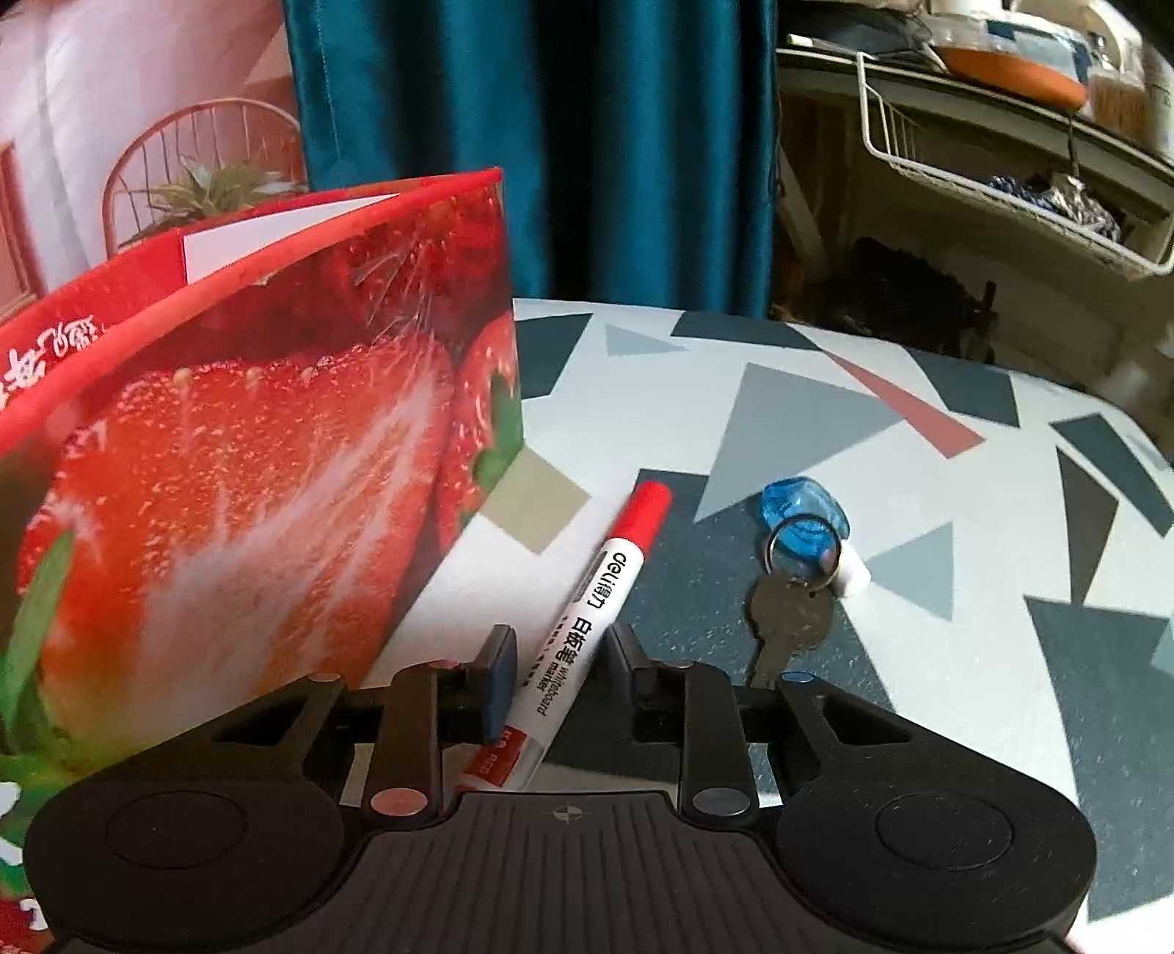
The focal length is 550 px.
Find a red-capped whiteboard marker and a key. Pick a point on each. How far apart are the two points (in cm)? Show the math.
Red-capped whiteboard marker: at (602, 580), depth ≈ 16.9 cm
Key: at (789, 617), depth ≈ 17.9 cm
Offset in the image plane ≈ 6.9 cm
Depth offset = 17.9 - 16.9 = 1.0 cm
Straight-line distance = √(offset in the image plane² + depth offset²) = √(6.9² + 1.0²) = 7.0 cm
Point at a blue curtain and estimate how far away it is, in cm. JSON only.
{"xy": [529, 147], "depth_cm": 38.5}
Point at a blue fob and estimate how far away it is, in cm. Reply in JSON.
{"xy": [800, 514], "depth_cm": 19.6}
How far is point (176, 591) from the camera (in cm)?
9.1
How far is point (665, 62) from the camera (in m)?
0.327
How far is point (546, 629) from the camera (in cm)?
18.5
